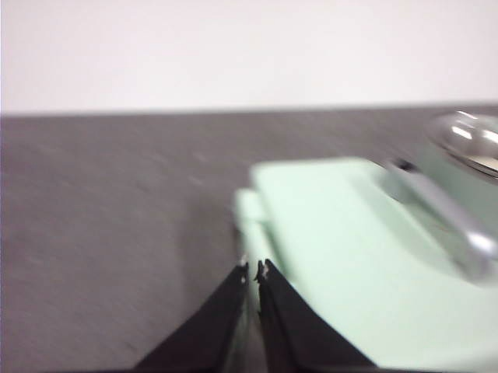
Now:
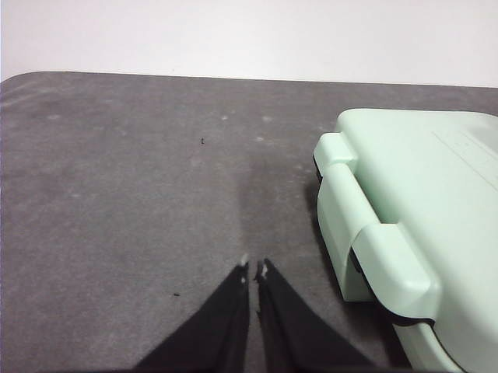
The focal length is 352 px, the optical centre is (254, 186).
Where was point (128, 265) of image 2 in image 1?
[90, 324]
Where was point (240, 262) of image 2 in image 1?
[182, 308]
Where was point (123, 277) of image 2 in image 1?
[86, 336]
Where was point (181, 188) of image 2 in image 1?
[128, 241]
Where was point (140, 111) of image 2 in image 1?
[81, 159]
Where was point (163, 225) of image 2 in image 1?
[115, 282]
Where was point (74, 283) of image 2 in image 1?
[46, 347]
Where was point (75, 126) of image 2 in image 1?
[20, 183]
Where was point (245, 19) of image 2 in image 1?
[173, 59]
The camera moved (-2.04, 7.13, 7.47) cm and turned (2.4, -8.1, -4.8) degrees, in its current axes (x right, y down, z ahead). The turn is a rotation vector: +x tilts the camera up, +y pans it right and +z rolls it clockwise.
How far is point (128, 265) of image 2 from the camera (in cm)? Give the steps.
Same point in image 1: (90, 324)
Lens distortion: small
With the camera's turn undone = (90, 324) rotated by (-2.4, 8.1, 4.8) degrees = (134, 321)
Shift in y = 321 − 265 = 56 px
Pixels from centre = 321 − 186 = 135 px
Depth = (focal length × move down − pixels from centre × move ahead) ÷ shift = (352 × 7.13 − 135 × 7.47) ÷ 56 = (2509.76 − 1008.45) ÷ 56 = 1501.31 ÷ 56 = 26.8 cm
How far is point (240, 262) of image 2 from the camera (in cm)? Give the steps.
Same point in image 1: (182, 308)
Lens distortion: small
With the camera's turn undone = (182, 308) rotated by (-2.4, 8.1, 4.8) degrees = (222, 318)
Shift in y = 318 − 262 = 56 px
Pixels from centre = 318 − 186 = 132 px
Depth = (focal length × move down − pixels from centre × move ahead) ÷ shift = (352 × 7.13 − 132 × 7.47) ÷ 56 = (2509.76 − 986.04) ÷ 56 = 1523.72 ÷ 56 = 27.2 cm
